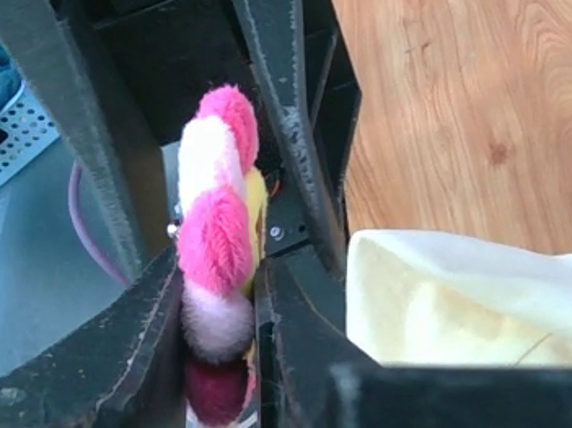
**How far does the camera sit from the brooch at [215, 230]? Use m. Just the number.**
0.112

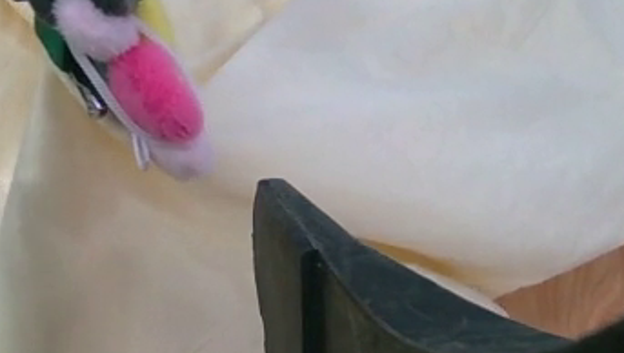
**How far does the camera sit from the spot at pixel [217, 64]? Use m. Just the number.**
0.324

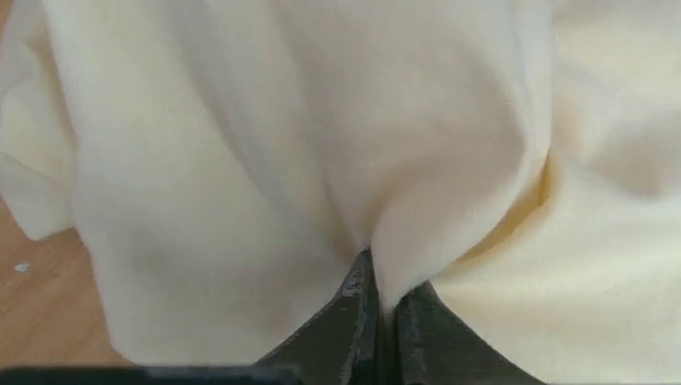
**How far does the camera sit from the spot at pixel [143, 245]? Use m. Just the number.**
0.153

